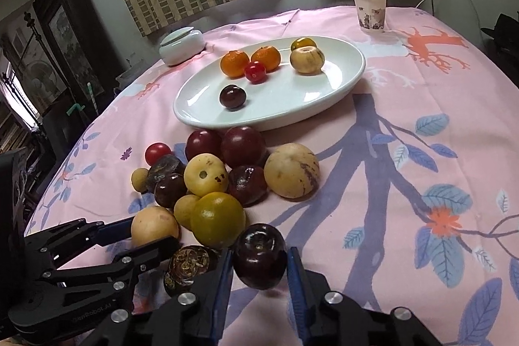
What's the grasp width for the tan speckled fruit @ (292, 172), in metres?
0.040 m
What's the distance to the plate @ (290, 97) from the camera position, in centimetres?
25.6 cm
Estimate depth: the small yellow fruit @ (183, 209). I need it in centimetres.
17.6 cm
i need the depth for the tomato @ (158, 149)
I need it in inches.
9.6 in
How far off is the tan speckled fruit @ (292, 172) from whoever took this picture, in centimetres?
15.8 cm
